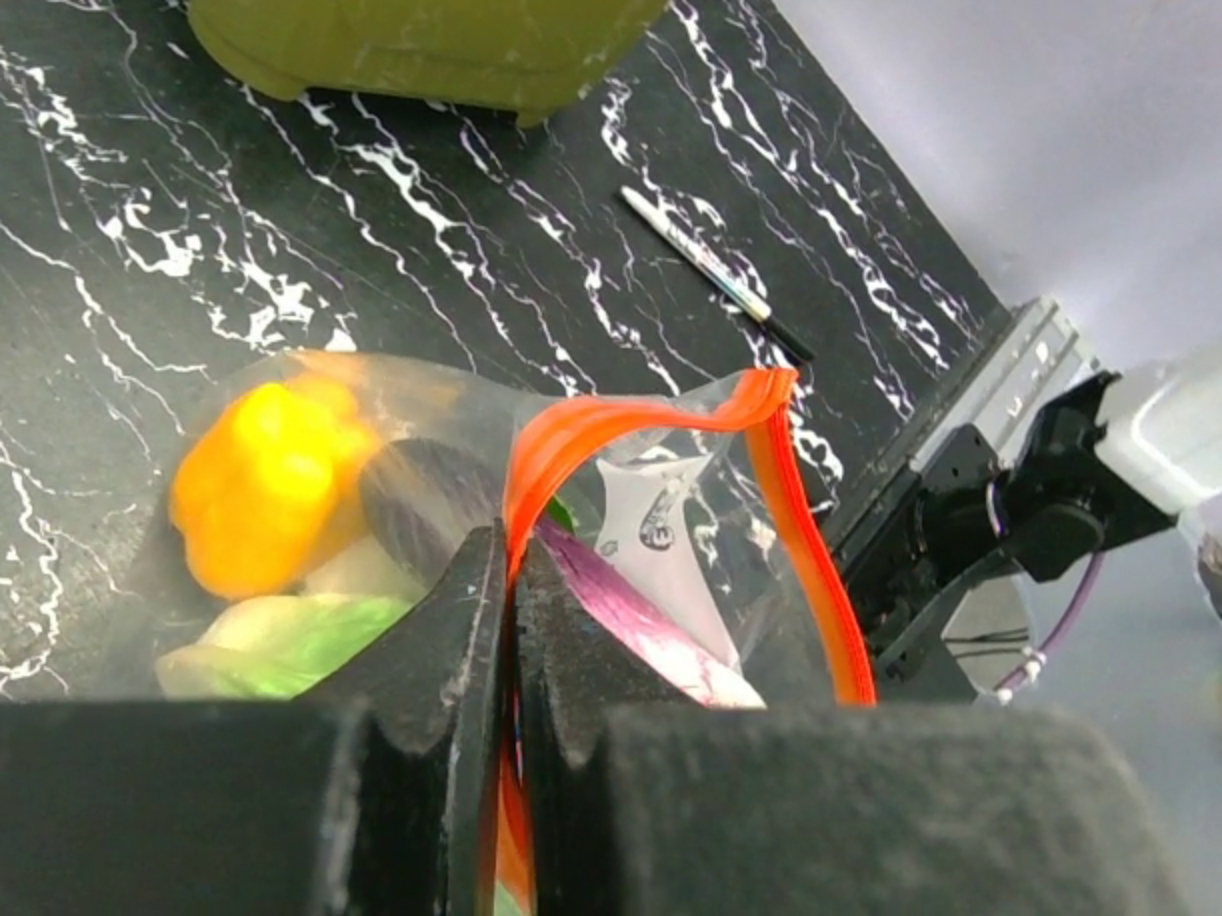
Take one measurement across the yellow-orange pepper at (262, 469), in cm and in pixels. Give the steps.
Real size ~ 6.5 cm
Edge pixels: (223, 412), (323, 557)
Apparent size = sqrt((323 - 223)**2 + (557 - 412)**2) = 176 px
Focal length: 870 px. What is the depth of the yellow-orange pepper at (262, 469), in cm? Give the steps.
Depth = focal length * real size / apparent size = 870 * 6.5 / 176 = 32.1 cm
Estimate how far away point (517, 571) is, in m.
0.124
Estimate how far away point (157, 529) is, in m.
0.351
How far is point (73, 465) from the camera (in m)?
0.344
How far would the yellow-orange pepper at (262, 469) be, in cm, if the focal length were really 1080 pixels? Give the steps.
Depth = focal length * real size / apparent size = 1080 * 6.5 / 176 = 39.9 cm
